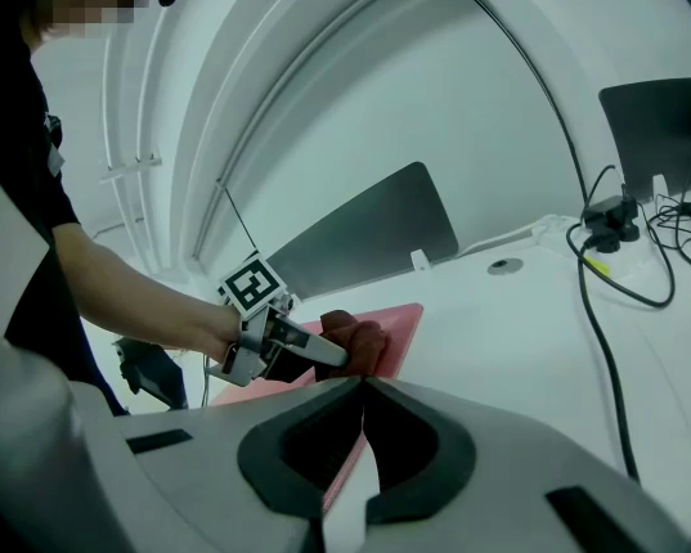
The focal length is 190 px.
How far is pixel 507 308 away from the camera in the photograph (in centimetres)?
20.6

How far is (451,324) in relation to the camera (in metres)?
0.247

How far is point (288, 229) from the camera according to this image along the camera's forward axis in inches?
43.20

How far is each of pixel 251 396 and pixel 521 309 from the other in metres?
0.477

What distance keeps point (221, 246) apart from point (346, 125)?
1.615 meters

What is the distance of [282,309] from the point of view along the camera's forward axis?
25.8cm

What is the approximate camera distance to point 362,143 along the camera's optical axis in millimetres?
656

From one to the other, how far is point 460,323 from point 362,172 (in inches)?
26.79

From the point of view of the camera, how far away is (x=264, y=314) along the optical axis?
221 mm

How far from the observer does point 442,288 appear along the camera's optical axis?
1.143ft

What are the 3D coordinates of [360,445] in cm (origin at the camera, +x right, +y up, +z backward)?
(1.2, -16.5, -15.4)

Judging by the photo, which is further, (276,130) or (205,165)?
(205,165)

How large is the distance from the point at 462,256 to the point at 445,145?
1.276 ft

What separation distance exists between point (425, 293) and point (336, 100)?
2.624ft

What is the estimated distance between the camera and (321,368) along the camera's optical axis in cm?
24.7

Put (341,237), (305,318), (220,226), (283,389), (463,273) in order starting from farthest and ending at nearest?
(220,226), (305,318), (341,237), (463,273), (283,389)

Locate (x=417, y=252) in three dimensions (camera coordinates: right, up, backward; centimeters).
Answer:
(18.1, 6.1, -46.9)

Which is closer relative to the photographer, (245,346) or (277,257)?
(245,346)

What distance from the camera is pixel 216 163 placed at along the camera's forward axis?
1.078 m

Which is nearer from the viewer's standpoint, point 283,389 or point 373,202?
point 283,389

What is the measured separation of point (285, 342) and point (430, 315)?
22.2cm

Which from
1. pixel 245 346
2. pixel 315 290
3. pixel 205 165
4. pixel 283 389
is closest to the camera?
pixel 245 346

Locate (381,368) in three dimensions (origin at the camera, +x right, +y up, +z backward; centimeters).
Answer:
(4.7, -12.3, -24.3)
